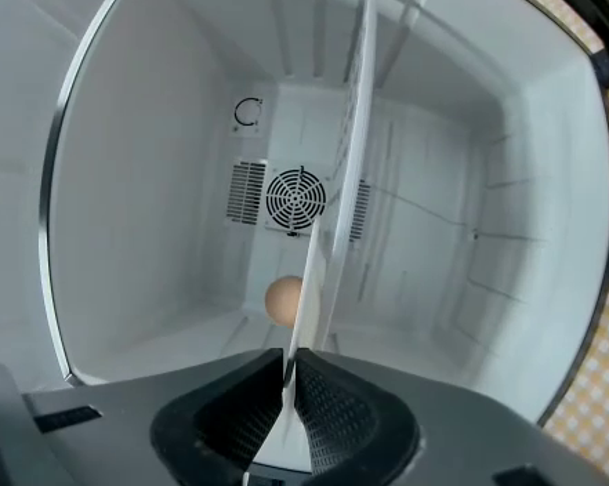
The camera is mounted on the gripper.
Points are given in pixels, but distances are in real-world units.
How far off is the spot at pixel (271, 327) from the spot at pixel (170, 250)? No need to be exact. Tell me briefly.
~160 millimeters
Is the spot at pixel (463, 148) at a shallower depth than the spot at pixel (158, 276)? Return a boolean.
False
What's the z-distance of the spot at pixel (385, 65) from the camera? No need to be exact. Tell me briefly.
About 197 millimeters.
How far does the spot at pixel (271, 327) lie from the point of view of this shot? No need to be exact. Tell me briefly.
Depth: 257 millimeters.
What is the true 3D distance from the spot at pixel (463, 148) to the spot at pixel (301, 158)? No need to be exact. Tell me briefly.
Best guess: 247 millimeters.
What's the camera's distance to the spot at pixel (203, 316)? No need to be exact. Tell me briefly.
About 247 millimeters.
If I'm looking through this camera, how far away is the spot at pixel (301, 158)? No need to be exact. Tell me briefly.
Depth: 278 millimeters.
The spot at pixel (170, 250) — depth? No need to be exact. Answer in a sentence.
That's 220 millimeters.
